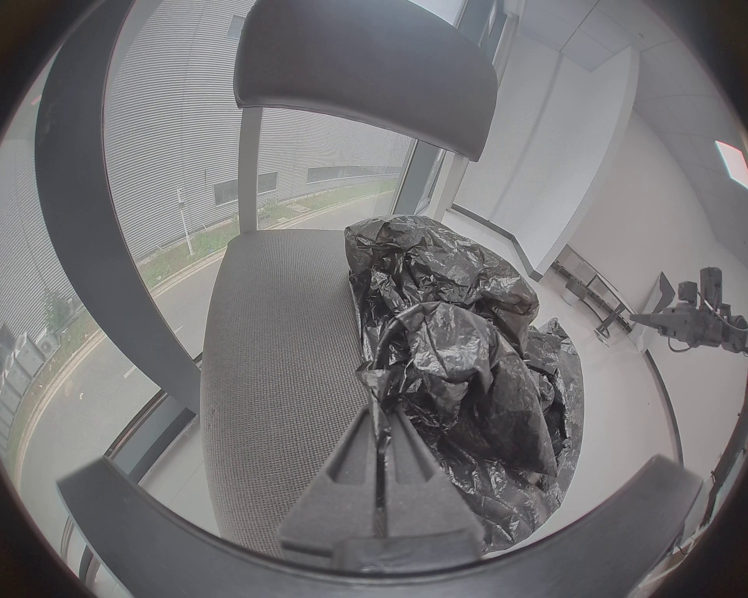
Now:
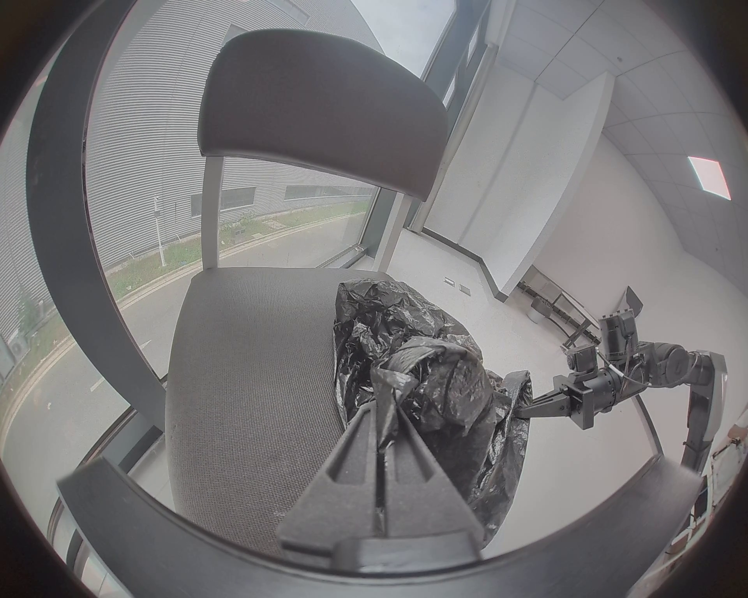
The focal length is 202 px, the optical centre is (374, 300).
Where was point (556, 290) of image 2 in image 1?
[591, 272]
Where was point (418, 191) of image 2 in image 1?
[470, 147]
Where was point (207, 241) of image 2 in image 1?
[243, 202]
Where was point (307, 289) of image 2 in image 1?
hidden
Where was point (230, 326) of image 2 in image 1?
[274, 287]
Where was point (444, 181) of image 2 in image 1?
hidden
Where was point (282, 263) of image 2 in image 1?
hidden
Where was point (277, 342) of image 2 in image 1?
[332, 303]
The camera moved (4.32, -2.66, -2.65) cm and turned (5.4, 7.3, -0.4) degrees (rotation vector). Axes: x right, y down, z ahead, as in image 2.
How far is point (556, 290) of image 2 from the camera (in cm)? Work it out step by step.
Same point in image 1: (591, 272)
Lens distortion: too large to triangulate
Estimated depth ~ 224.5 cm
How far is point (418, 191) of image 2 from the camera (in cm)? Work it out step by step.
Same point in image 1: (470, 147)
Lens distortion: too large to triangulate
Estimated depth ~ 34.9 cm
